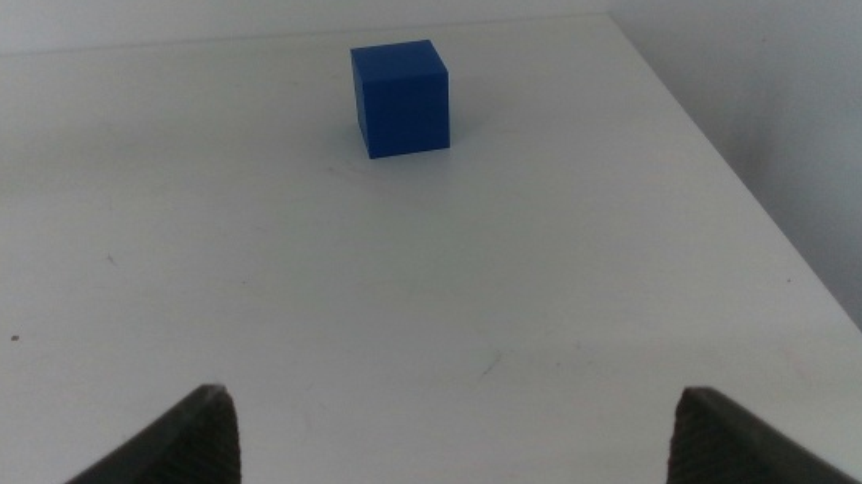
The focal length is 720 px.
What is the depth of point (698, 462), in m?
0.107
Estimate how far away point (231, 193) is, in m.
0.423
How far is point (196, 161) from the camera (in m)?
0.455
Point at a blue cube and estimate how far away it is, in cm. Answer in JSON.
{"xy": [403, 93], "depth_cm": 42.3}
